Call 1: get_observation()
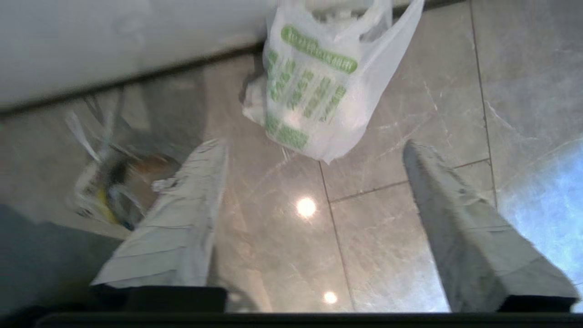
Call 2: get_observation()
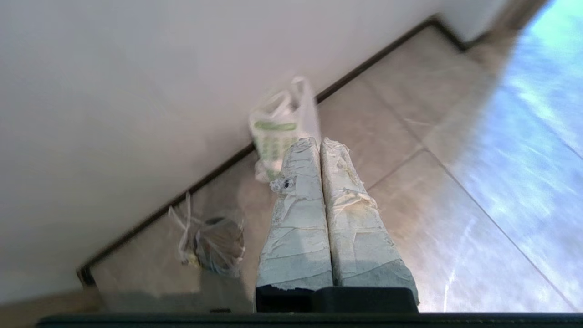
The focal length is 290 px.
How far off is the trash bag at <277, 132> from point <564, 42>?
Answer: Roughly 1.125 meters in a straight line.
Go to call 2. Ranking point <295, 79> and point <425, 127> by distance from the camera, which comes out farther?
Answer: Point <425, 127> is further.
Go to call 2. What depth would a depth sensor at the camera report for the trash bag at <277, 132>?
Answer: I'd say 0.900 meters.
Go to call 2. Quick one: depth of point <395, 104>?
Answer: Depth: 1.083 meters.
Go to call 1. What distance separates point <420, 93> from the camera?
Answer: That's 0.687 meters.
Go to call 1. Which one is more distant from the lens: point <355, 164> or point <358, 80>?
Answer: Point <355, 164> is the farther one.
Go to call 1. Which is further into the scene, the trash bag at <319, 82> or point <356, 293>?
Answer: Point <356, 293> is more distant.
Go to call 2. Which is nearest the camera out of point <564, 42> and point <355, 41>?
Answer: Point <355, 41> is nearer.
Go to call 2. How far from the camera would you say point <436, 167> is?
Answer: Depth: 1.009 meters.
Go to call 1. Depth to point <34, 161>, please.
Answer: Approximately 0.630 meters.
